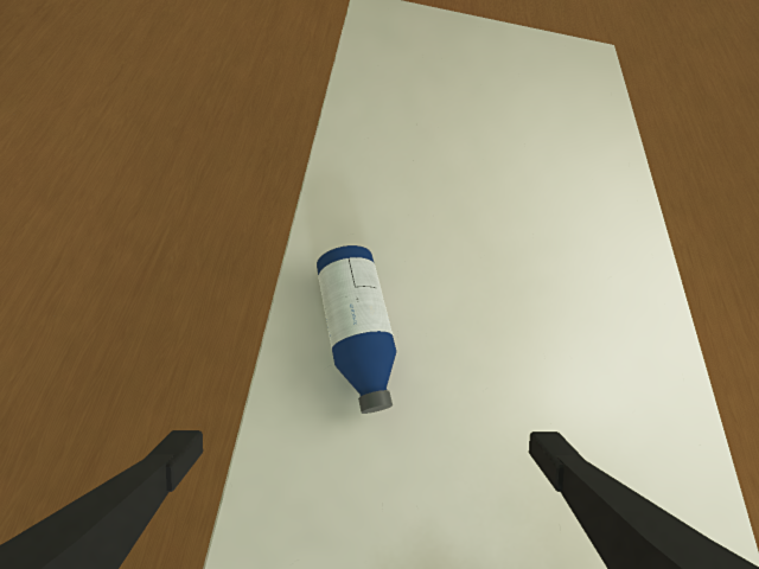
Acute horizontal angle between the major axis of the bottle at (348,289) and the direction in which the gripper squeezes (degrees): 77
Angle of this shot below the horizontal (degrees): 61
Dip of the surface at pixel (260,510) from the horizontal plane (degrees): 0
